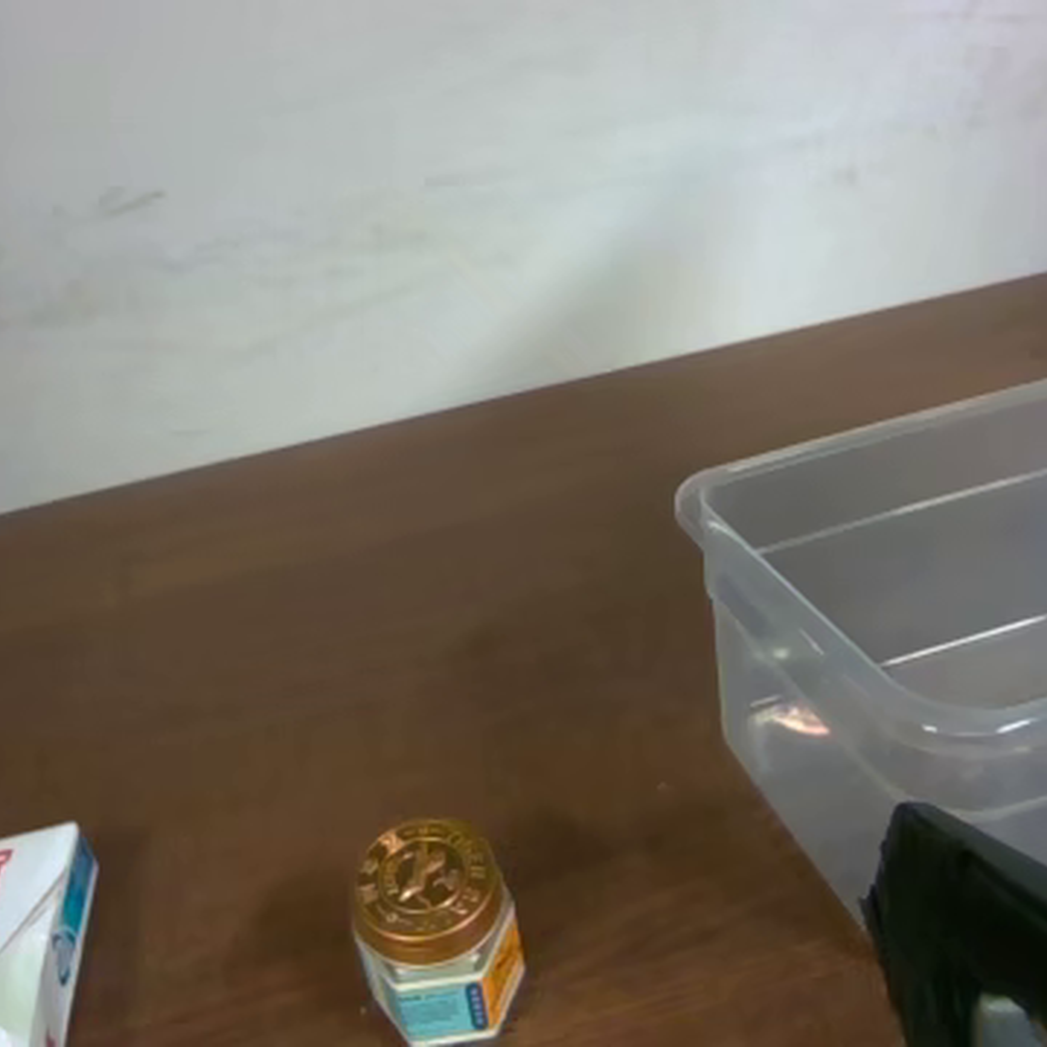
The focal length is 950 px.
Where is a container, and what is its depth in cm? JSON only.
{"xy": [434, 905], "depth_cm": 23.6}
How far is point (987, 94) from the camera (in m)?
0.611
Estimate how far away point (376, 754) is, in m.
0.360
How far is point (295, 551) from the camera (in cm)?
50.5
